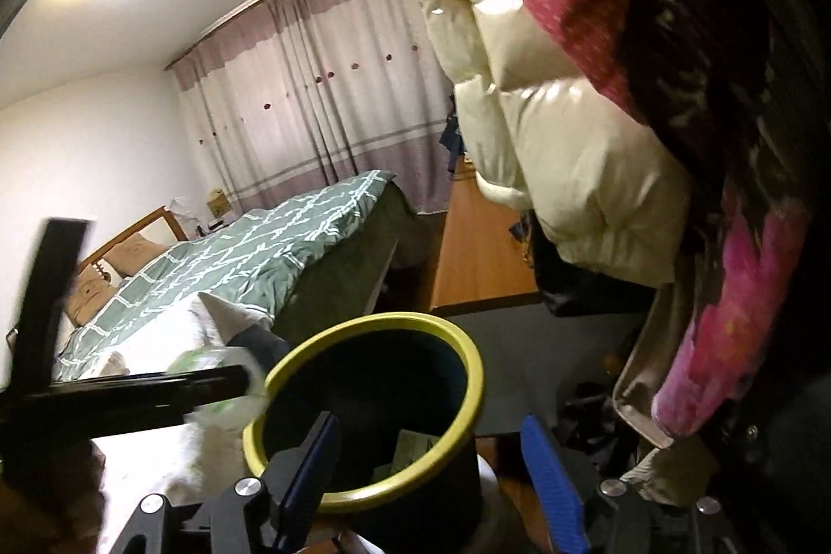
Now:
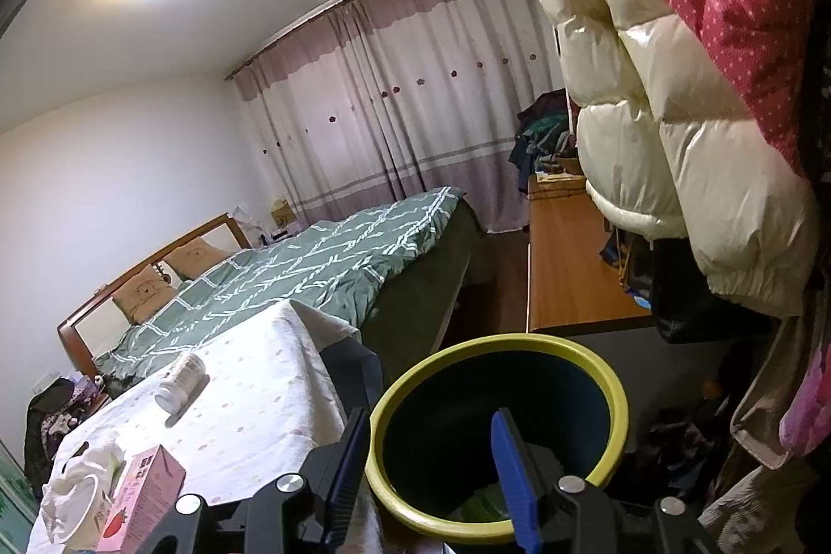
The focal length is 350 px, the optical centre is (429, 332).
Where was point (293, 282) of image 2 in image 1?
[222, 272]
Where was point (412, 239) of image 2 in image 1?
[334, 224]
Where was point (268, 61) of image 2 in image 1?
[207, 49]
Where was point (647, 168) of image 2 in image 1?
[501, 141]
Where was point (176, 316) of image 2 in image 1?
[116, 314]
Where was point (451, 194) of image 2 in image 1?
[379, 177]
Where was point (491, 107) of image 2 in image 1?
[425, 90]
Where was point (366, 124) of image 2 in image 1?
[300, 110]
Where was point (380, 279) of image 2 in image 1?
[300, 265]
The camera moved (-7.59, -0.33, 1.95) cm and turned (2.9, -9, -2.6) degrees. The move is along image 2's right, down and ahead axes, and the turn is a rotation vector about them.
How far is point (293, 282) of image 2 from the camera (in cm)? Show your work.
In image 1: (222, 272)
Lens distortion: too large to triangulate
Depth ≈ 136.6 cm
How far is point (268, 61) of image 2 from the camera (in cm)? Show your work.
In image 1: (207, 49)
Lens distortion: too large to triangulate
Depth ≈ 235.8 cm
